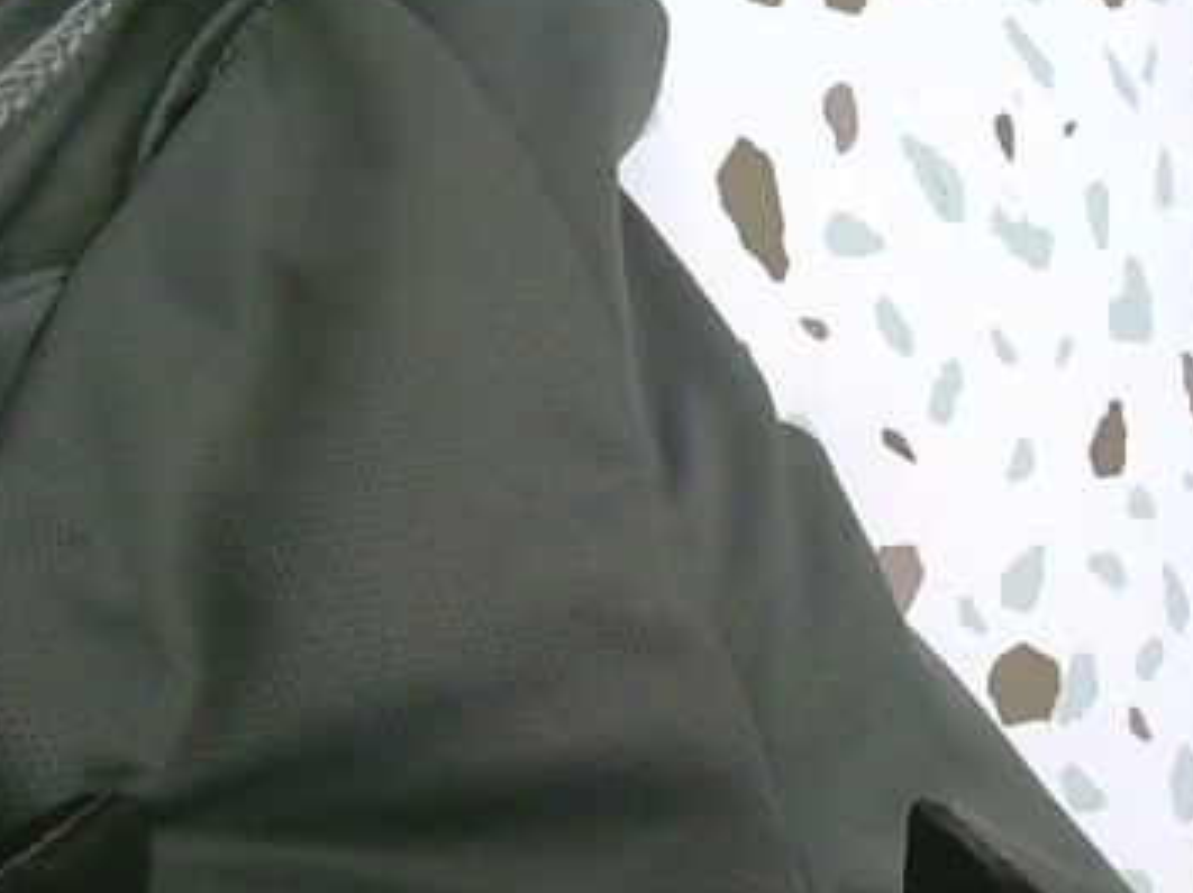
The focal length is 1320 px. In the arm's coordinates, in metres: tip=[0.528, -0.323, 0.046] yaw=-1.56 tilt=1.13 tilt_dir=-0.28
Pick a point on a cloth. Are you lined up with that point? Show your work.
Cloth: at (220, 422)
Where the gripper would land, going straight down: (462, 831)
Gap right in the picture ≈ -0.033 m
Gap up in the picture ≈ 0.046 m
Picture right, in the arm's axes = (cos(yaw), sin(yaw)) = (cos(-1.56), sin(-1.56)) = (0.011, -1.000)
Picture up, in the arm's axes = (-sin(yaw), cos(yaw)) = (1.000, 0.011)
Move = gap right × picture right + gap up × picture up = -0.033 × (0.011, -1.000) + 0.046 × (1.000, 0.011) = (0.046, 0.034) m
Goal = tip + move = (0.528, -0.323) + (0.046, 0.034) = (0.574, -0.289) m
Length of the move = √(0.046² + 0.034²) = 0.057 m
Lined up (within 0.02 m)? 0.057 ≥ 0.02, so no
